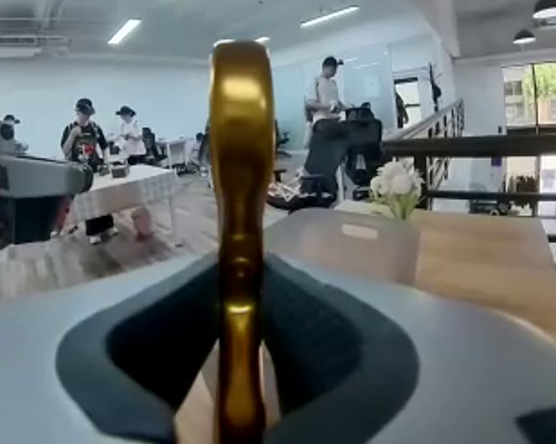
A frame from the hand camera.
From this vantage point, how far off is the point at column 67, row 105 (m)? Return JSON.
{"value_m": 3.96}
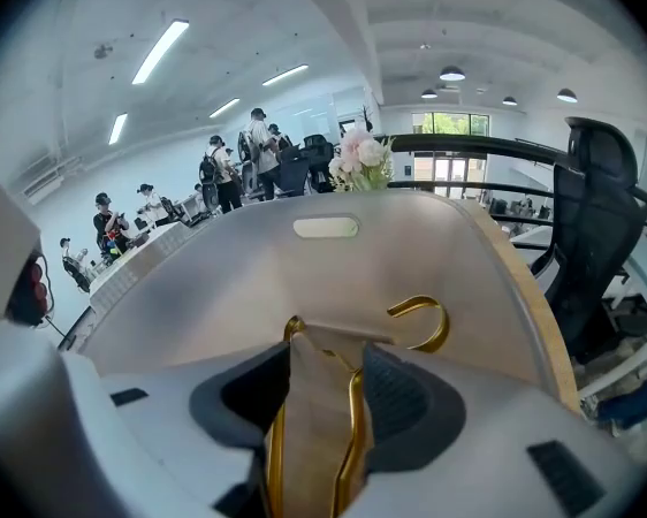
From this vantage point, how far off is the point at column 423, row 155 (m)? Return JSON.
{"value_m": 5.48}
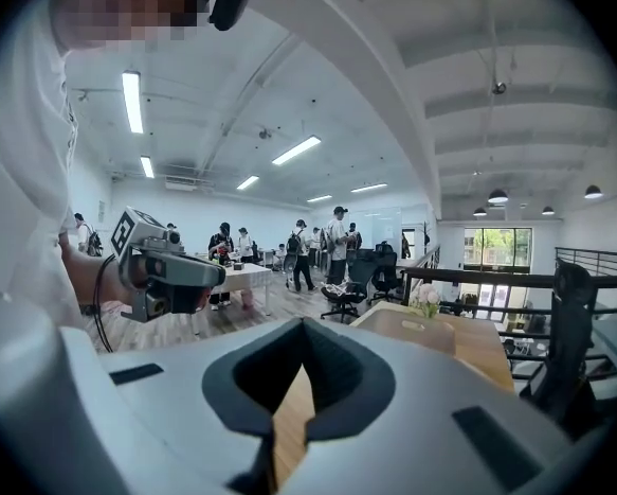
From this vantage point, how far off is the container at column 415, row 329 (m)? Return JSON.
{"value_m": 0.44}
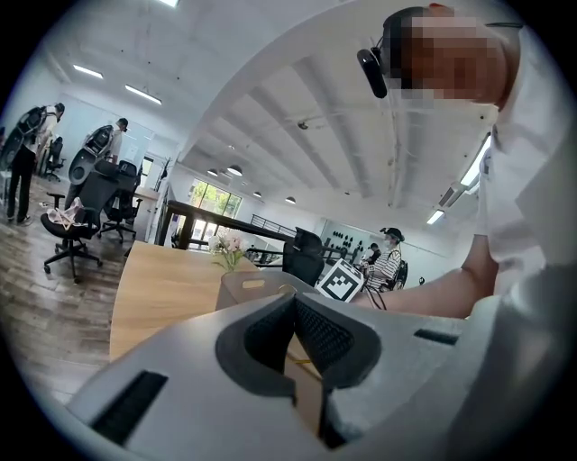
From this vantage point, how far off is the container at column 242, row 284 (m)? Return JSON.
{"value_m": 0.34}
